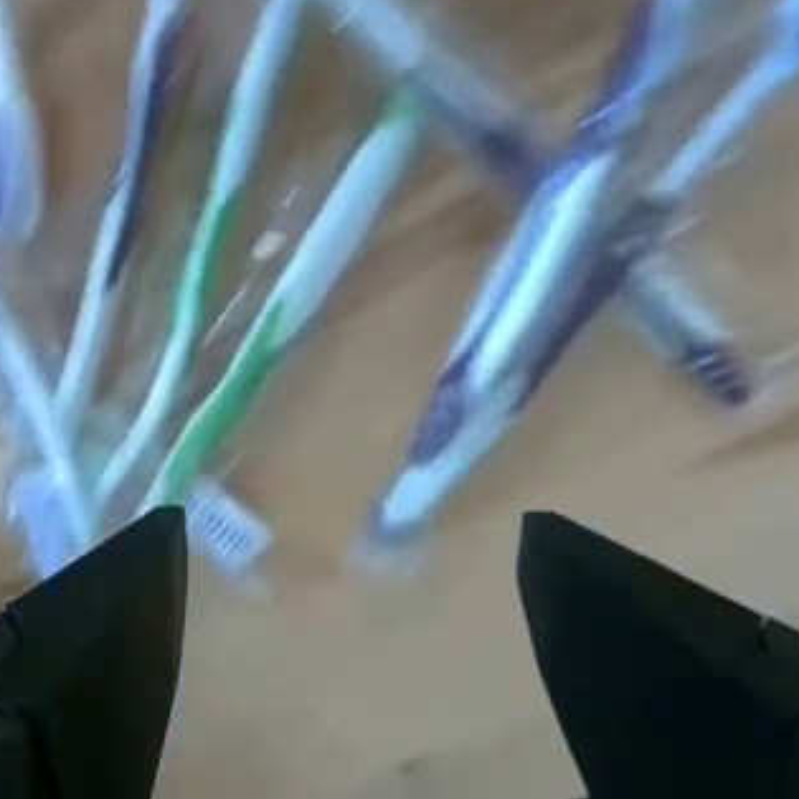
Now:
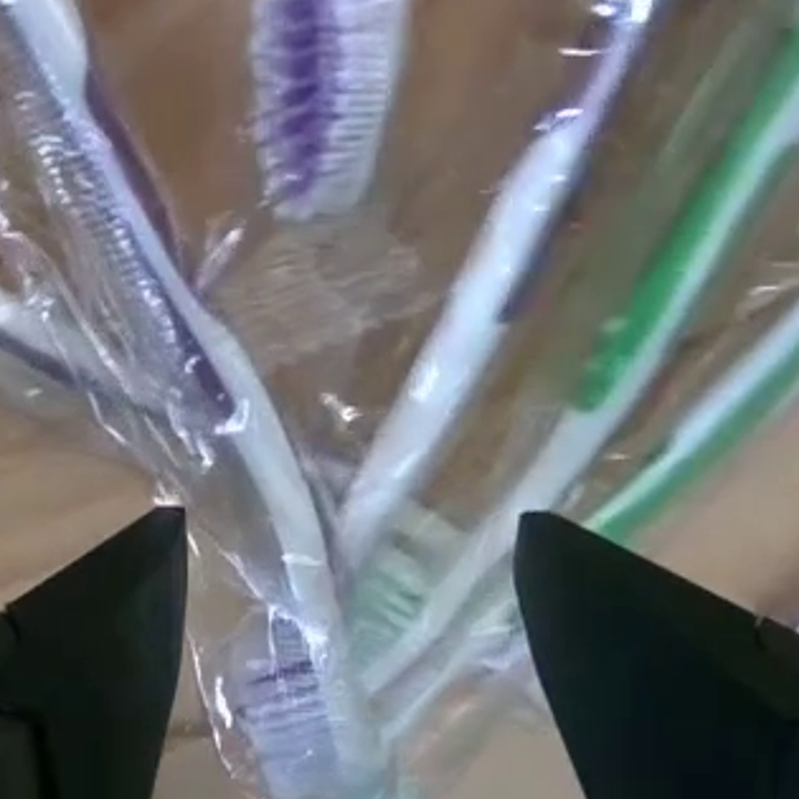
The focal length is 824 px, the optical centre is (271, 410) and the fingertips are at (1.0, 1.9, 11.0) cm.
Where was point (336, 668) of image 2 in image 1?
[74, 491]
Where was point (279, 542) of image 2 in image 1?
[26, 413]
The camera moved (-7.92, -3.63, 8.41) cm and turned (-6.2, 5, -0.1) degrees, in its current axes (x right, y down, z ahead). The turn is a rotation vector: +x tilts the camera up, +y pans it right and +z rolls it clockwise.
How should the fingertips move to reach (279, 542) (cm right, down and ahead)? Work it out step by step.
Same point in image 1: (26, 413)
Lens distortion: small
With the camera's turn undone = (26, 413) rotated by (6.2, -5, 0.1) degrees = (-56, 322)
Shift in x = -56 - 279 = -335 px
Pixels from centre = -56 - 271 = -327 px
Depth = (focal length × move right - pixels from centre × move ahead) / shift = (824 × (-7.92) - (-327) × 8.41) / (-335) = (-6526.08 - (-2750.07)) / (-335) = -3776.01 / (-335) = 11.3 cm
Right of the camera = (x - centre x) × depth / focal length = (279 - 271) × 11.3 / 824 = 0.1 cm
Down from the camera = (y - centre y) × depth / focal length = (542 - 410) × 11.3 / 824 = 1.8 cm
From the fingertips = (right, down, depth) - fingertips = (0.1, 1.8, 11.3) - (1.0, 1.9, 11.0) = (-0.9, -0.1, 0.3) cm
If I closed now, would that point be between the fingertips? yes
